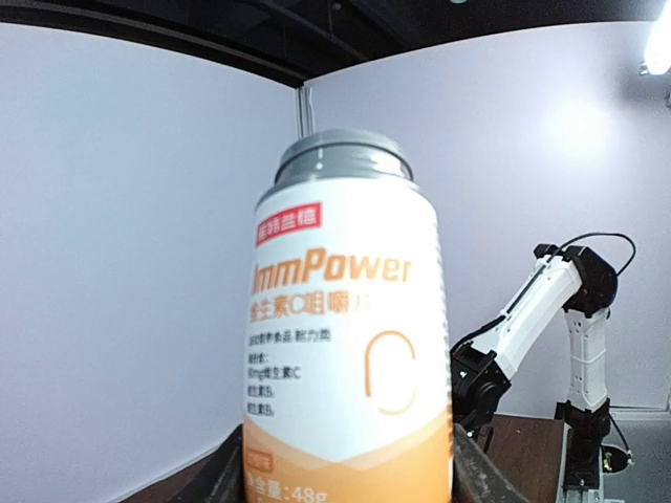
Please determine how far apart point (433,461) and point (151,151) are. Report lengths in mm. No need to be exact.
790 mm
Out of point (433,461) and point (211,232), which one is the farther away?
point (211,232)
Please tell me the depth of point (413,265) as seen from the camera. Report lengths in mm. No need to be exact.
74 mm
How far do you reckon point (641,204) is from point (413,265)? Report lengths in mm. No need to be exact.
818 mm
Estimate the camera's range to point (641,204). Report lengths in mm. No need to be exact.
577 mm
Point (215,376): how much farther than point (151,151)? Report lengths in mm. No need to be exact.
115 mm
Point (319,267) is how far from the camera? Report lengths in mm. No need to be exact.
70 mm
